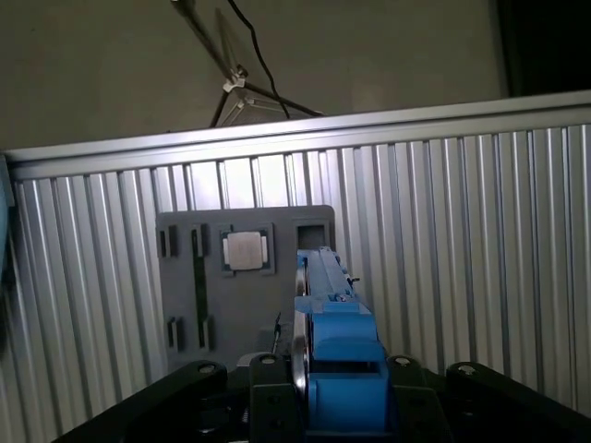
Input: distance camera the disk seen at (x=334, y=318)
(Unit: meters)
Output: Looks like 0.121 m.
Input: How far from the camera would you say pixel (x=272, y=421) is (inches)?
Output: 3.3 in, roughly.
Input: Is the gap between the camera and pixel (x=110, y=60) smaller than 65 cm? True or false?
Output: False
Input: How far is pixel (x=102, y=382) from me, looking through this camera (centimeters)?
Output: Approximately 43.5 cm.
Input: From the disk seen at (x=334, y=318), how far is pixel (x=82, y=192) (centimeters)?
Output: About 40.7 cm apart.
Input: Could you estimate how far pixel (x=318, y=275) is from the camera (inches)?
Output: Looks like 7.4 in.
